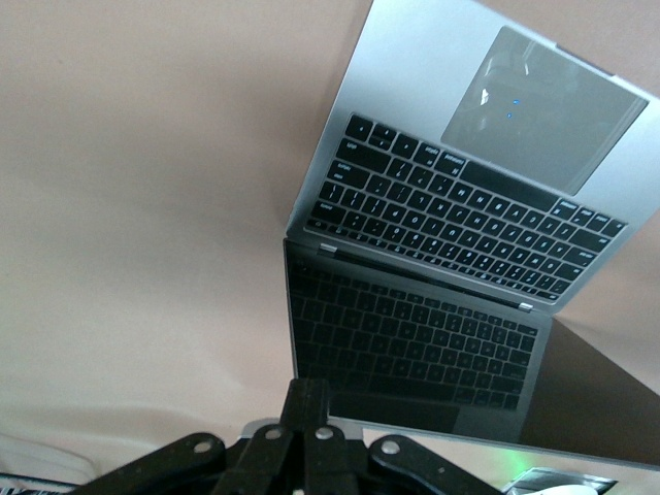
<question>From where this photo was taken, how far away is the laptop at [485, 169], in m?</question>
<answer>0.317 meters.</answer>
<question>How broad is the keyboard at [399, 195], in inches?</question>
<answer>3.9 inches.</answer>
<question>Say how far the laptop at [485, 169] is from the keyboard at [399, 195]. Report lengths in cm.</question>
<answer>7.0 centimeters.</answer>
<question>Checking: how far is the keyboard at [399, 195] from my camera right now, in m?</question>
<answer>0.324 meters.</answer>
